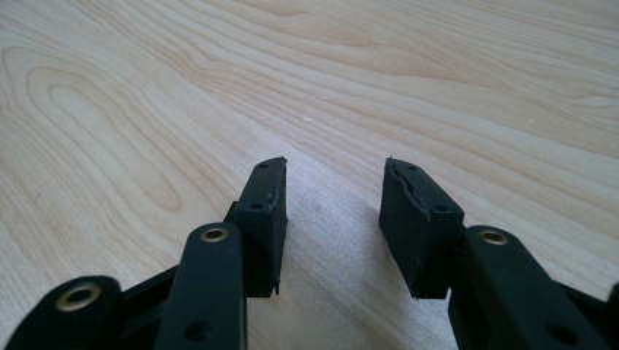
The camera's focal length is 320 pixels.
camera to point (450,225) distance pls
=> about 2.7 in
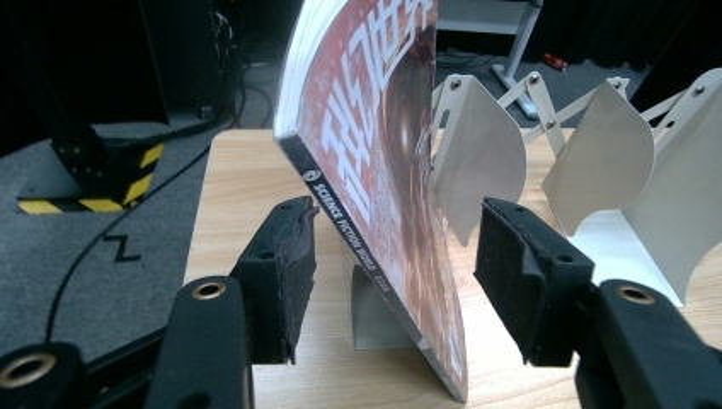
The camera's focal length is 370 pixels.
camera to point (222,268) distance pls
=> about 13.0 in
